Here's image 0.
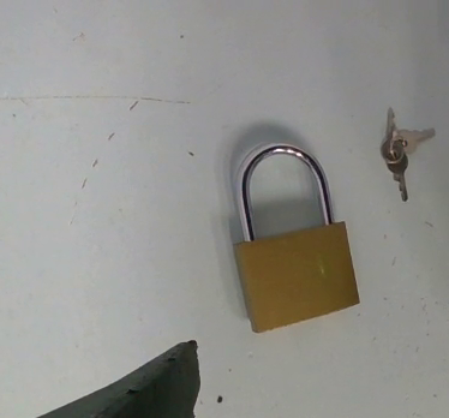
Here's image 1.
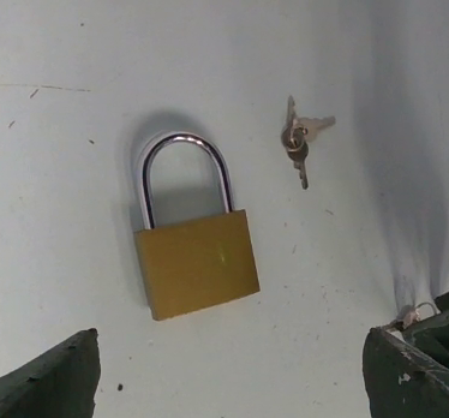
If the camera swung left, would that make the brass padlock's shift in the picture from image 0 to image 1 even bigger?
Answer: No
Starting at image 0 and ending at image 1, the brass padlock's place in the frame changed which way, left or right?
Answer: Left
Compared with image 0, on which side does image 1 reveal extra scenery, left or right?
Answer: Right
